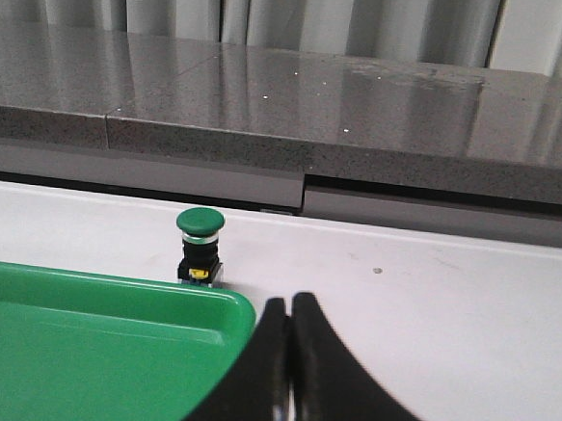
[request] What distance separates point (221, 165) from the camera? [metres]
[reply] 0.541m
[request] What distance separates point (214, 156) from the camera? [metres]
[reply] 0.527m
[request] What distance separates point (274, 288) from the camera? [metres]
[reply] 0.433m
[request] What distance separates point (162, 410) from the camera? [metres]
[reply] 0.307m
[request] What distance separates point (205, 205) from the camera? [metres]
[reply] 0.572m
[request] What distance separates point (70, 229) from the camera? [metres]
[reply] 0.494m
